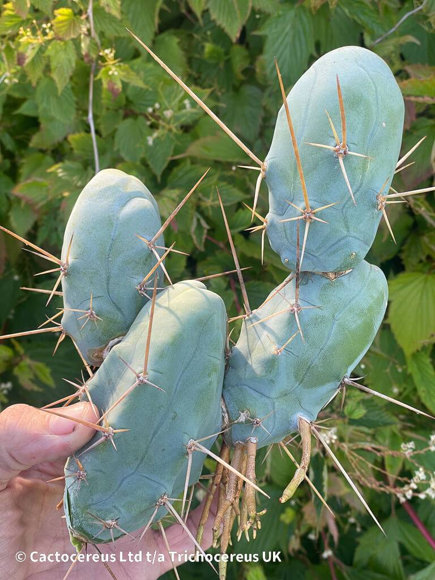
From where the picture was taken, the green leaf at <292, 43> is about 18.7 inches away.
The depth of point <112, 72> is 18.2 inches.
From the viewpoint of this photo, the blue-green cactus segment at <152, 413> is 11.6 inches away.
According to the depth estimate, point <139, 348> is 11.8 inches from the camera.
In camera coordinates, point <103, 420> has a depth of 11.8 inches.
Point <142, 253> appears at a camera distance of 12.6 inches.
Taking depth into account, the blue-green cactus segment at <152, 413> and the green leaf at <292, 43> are 10.4 inches apart.
